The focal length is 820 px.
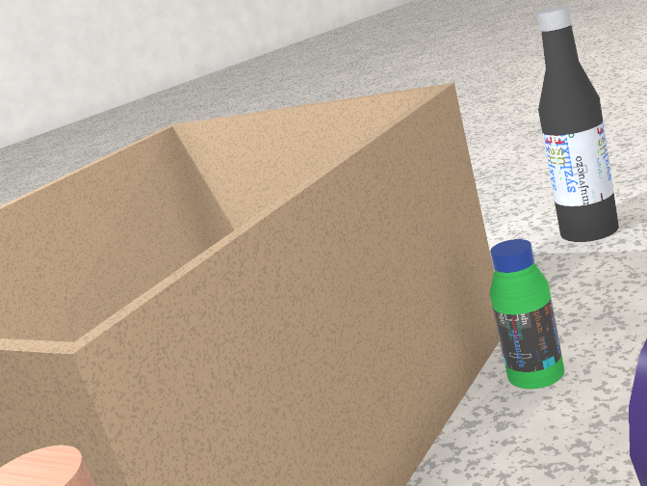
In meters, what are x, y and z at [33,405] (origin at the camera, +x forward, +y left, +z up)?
(0.360, 0.125, -0.070)

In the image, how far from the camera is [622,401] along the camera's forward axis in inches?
22.33

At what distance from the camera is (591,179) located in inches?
31.64

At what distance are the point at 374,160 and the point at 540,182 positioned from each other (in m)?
0.559

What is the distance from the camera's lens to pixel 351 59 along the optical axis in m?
2.504

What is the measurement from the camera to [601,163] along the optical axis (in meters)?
0.802

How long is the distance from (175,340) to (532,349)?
31.6 cm

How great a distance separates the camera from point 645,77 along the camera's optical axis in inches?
54.22

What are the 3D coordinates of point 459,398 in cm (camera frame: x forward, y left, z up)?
(62.2, -10.4, -11.8)

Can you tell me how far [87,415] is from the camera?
34.2 centimetres

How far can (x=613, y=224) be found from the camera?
0.828m

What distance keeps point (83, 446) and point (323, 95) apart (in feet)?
5.718

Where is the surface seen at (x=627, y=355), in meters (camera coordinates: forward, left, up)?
(0.618, -0.232, -0.086)

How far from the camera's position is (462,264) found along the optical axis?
634 mm

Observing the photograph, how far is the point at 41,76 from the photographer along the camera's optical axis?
8.996 ft

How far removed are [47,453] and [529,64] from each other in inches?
64.97
